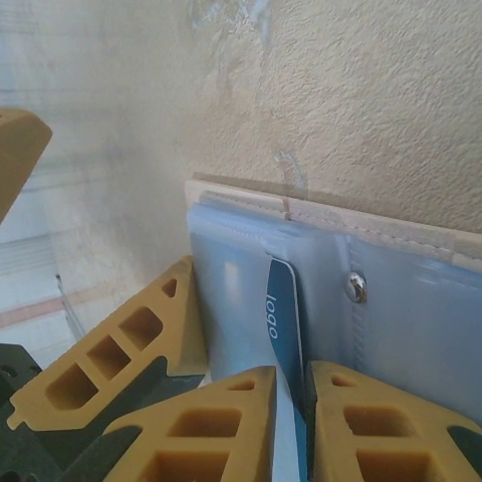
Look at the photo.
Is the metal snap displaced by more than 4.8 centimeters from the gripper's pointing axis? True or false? false
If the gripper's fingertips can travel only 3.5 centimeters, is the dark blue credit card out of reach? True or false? false
